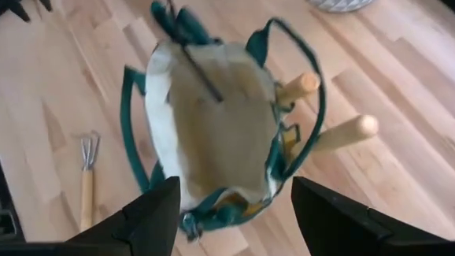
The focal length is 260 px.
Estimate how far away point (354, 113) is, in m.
0.35
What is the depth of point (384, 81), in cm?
34.8
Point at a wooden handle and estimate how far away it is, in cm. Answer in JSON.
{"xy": [86, 186], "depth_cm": 40.6}
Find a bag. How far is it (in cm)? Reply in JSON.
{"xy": [235, 166], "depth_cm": 36.7}
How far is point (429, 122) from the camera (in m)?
0.33
